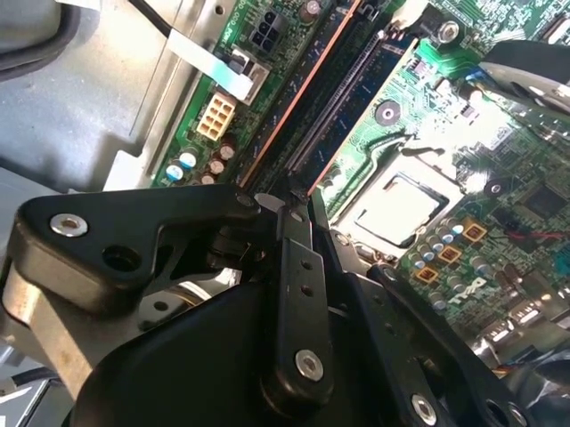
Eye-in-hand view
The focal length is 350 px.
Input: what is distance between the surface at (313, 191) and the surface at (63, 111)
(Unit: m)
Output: It's about 0.135 meters.
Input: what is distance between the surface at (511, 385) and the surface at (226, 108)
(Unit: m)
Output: It's about 0.208 meters.
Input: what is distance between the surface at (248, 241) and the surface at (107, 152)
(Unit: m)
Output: It's about 0.126 meters.
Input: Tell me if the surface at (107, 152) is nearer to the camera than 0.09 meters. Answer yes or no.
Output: No.
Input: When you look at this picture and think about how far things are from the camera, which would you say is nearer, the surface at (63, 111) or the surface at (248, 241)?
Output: I'd say the surface at (248, 241).
